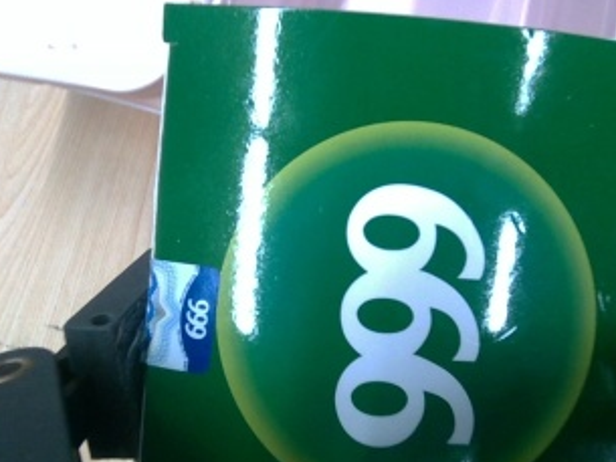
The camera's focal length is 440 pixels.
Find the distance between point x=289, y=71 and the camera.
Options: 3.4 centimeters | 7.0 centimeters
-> 7.0 centimeters
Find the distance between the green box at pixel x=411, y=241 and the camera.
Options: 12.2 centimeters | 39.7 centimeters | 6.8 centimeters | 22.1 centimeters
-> 6.8 centimeters
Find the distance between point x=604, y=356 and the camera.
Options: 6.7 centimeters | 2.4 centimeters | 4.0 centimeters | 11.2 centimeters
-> 6.7 centimeters
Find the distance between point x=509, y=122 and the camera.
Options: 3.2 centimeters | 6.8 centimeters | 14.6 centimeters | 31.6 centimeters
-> 6.8 centimeters
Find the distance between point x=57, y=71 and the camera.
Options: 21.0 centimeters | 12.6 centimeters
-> 21.0 centimeters
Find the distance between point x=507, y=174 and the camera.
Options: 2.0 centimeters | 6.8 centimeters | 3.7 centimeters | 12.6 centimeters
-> 6.8 centimeters
